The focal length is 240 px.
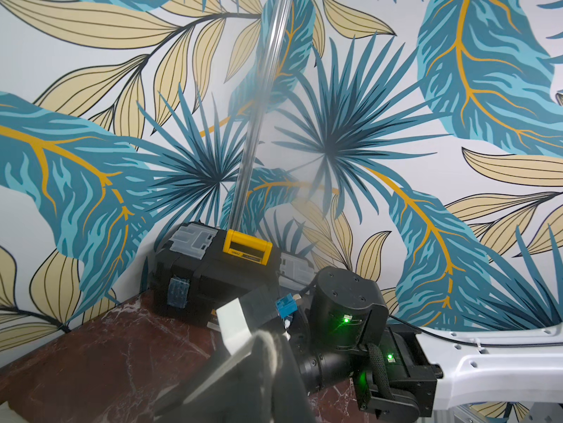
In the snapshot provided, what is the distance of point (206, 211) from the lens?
0.776 metres

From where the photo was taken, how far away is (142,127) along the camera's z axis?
48.8cm

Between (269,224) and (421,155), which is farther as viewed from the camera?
(269,224)

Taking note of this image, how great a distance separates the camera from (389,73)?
583mm

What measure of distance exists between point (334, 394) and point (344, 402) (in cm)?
2.6

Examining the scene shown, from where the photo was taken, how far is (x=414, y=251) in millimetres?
648

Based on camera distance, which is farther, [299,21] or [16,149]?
[299,21]

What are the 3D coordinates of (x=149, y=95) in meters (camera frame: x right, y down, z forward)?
(-0.274, -0.224, 0.474)

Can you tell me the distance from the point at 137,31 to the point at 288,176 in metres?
0.505

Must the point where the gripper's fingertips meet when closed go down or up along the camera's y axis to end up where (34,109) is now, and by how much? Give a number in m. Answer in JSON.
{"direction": "up", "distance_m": 0.194}

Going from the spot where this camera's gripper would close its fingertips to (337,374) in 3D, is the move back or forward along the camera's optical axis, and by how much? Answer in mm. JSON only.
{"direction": "forward", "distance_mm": 160}

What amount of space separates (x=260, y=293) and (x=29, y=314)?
0.544 metres

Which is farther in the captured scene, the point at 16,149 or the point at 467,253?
the point at 467,253

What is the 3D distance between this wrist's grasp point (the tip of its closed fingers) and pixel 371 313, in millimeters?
171

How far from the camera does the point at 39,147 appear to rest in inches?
13.99

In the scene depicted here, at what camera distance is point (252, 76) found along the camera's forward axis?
0.711 meters

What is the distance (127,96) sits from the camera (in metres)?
0.438

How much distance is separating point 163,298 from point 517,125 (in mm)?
847

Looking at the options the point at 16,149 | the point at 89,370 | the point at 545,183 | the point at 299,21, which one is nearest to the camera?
the point at 16,149

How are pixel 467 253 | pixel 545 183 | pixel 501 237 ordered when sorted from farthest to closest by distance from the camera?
1. pixel 467 253
2. pixel 501 237
3. pixel 545 183

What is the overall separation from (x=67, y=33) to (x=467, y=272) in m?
0.904

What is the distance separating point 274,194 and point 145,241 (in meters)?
0.421

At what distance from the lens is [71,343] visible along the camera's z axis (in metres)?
0.486

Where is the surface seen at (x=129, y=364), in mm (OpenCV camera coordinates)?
(-328, 307, 491)

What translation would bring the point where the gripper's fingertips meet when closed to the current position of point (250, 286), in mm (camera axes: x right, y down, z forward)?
(-69, 114, 454)

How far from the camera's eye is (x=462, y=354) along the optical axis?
0.265 meters

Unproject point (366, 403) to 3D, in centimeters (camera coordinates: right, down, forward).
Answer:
(8.6, 18.3, 24.5)
